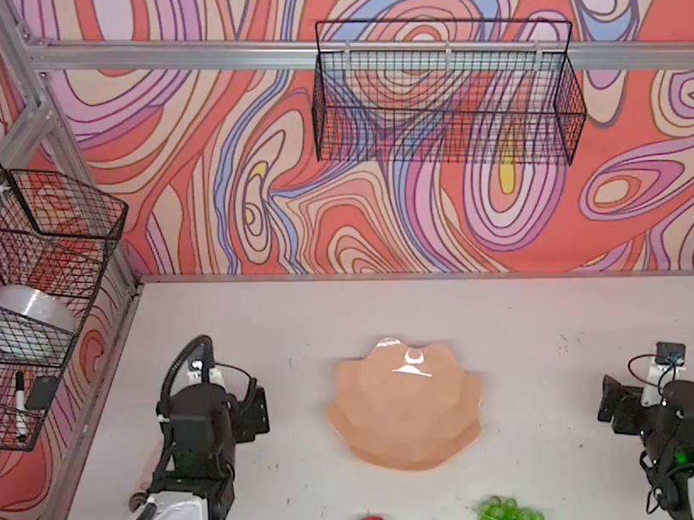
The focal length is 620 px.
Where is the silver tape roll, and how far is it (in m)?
(28, 305), 0.753 m
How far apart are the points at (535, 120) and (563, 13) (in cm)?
17.0
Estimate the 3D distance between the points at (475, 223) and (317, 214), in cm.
30.3
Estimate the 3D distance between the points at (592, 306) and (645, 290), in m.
0.141
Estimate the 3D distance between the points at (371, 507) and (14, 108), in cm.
79.1
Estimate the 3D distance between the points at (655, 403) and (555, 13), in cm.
58.7
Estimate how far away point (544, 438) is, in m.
1.013
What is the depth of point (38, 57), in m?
0.901
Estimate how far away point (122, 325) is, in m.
1.216
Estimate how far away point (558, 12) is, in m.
0.913
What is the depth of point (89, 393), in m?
1.107
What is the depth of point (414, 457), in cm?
95.7
